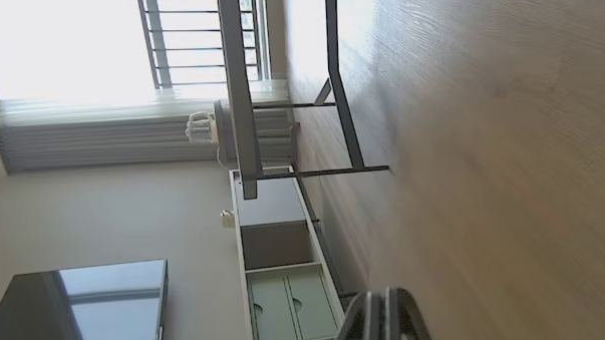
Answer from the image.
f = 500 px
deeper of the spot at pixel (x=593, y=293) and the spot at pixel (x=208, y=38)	the spot at pixel (x=208, y=38)
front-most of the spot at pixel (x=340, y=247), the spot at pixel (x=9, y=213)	the spot at pixel (x=340, y=247)
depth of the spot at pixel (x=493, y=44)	0.88 meters
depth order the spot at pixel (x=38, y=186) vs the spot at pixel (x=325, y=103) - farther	the spot at pixel (x=38, y=186)
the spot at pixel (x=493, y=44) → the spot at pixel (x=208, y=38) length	3.15 meters
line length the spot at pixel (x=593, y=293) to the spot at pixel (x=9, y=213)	3.44 meters
